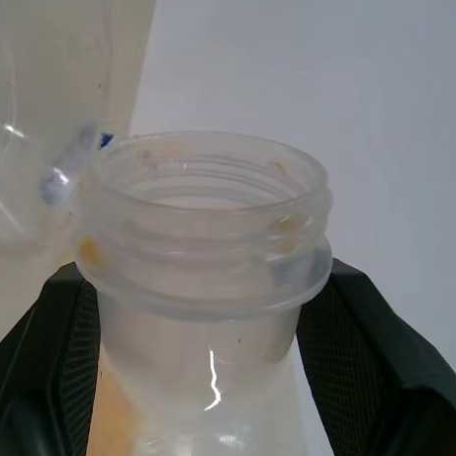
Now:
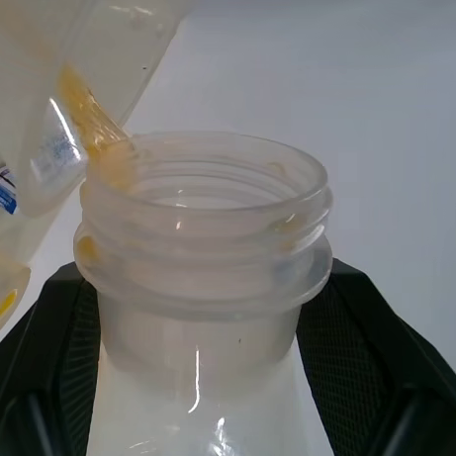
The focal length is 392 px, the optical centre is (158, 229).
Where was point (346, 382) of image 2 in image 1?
on the gripper
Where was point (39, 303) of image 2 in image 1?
on the gripper
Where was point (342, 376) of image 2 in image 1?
on the gripper
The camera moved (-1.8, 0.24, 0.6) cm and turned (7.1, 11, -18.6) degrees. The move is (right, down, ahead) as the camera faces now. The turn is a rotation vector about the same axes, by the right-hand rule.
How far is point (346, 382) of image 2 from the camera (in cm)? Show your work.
Match in image 1: it moves with the camera, so can't triangulate
Depth ≈ 6.9 cm
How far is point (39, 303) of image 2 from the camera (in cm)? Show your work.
Match in image 1: it moves with the camera, so can't triangulate
Depth ≈ 7.1 cm
